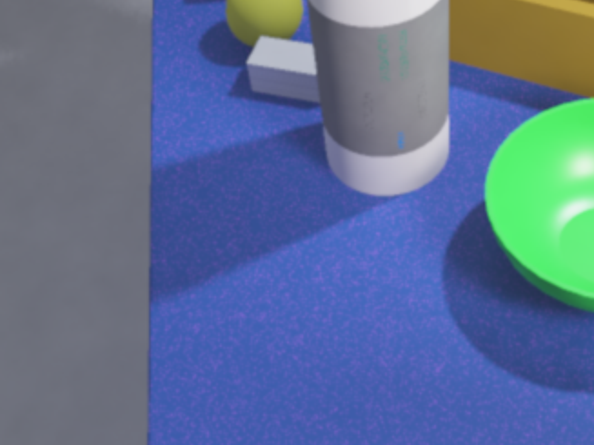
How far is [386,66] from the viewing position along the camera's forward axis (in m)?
0.668

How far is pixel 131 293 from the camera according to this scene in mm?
1487

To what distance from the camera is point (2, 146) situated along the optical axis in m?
1.694

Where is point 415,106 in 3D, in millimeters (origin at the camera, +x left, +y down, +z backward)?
(-76, -74, -702)

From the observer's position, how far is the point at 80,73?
177.9 cm

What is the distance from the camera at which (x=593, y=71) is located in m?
0.780

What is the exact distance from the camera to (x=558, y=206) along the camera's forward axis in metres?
0.734

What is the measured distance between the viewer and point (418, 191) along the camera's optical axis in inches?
30.04

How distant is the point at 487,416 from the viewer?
649 mm

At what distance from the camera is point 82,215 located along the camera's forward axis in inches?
62.45
